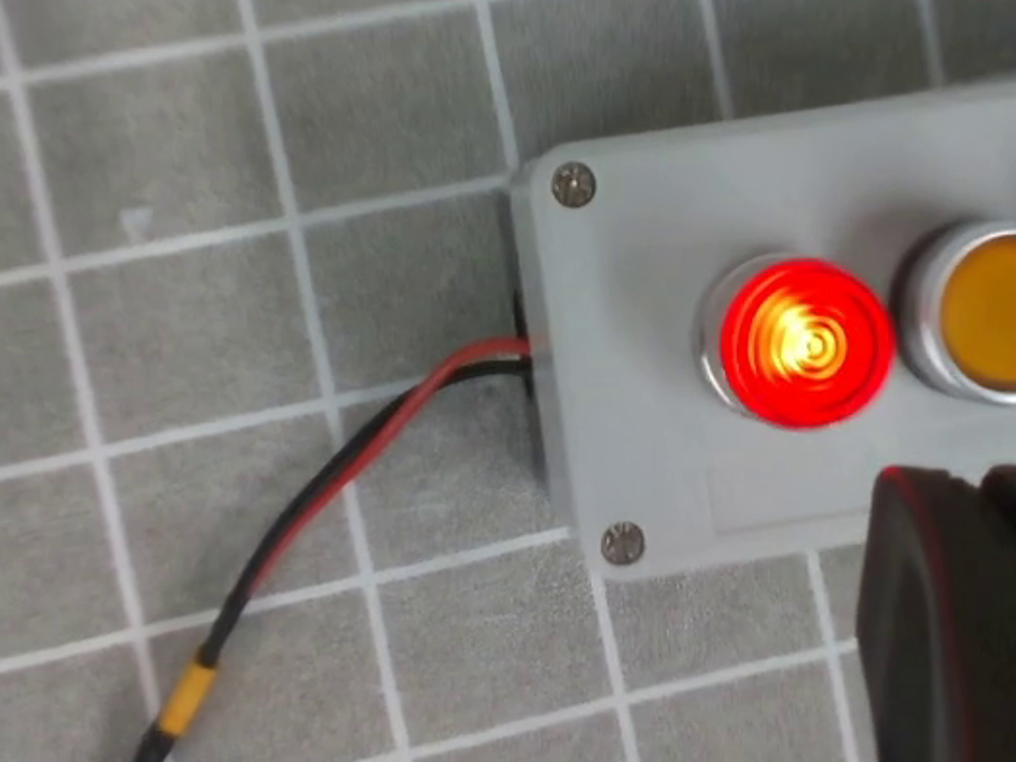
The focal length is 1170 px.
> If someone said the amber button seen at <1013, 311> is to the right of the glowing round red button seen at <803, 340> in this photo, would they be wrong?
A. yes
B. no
B
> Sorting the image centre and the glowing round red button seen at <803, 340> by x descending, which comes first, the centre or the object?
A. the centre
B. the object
B
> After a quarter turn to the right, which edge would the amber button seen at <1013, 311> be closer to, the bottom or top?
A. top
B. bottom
B
